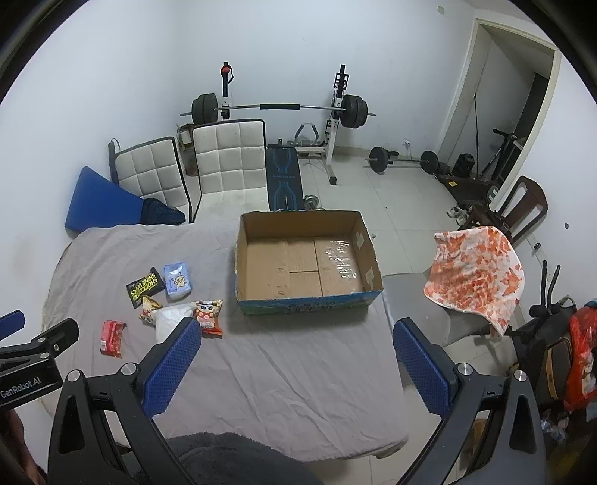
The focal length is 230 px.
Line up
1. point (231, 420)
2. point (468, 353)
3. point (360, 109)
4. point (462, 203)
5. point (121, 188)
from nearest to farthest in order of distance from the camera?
1. point (231, 420)
2. point (121, 188)
3. point (468, 353)
4. point (360, 109)
5. point (462, 203)

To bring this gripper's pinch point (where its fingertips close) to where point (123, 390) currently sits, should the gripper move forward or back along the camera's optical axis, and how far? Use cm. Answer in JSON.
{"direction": "back", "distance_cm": 7.6}

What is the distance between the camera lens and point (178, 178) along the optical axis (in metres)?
1.077

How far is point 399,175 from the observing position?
2.304 meters

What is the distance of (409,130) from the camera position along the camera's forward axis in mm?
2169

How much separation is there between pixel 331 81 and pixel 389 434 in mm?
2430

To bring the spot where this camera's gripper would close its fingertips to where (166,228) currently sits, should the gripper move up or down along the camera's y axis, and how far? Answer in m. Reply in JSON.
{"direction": "up", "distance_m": 0.120}

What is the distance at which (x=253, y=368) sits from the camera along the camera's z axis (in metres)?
0.468

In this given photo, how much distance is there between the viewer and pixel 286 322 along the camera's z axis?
1.785 feet

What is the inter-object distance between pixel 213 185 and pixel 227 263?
787 millimetres

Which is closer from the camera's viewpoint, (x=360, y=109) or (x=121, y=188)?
(x=121, y=188)

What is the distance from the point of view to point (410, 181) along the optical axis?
2.260 m

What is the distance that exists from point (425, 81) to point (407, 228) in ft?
5.462

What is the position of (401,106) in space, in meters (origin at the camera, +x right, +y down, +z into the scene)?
(1.130, -1.580, 1.917)

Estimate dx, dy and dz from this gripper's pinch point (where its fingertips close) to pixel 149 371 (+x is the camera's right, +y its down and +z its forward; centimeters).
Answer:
(-5.8, 0.9, -6.2)

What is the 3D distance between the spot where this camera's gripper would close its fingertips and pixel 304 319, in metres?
0.441

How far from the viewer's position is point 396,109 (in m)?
1.950

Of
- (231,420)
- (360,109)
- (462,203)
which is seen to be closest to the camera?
(231,420)

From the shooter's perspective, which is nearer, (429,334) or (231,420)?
(231,420)

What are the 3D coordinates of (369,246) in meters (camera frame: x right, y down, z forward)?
(0.190, -0.018, 0.578)

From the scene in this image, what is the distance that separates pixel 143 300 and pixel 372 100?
8.107 feet

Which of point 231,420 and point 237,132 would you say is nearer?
point 231,420

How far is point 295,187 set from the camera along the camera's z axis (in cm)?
174.8

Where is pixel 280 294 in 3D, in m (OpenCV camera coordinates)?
(-0.040, 0.108, 0.583)

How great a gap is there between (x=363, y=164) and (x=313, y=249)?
2050mm

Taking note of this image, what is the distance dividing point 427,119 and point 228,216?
97.69 inches

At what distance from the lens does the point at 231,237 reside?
68.4cm
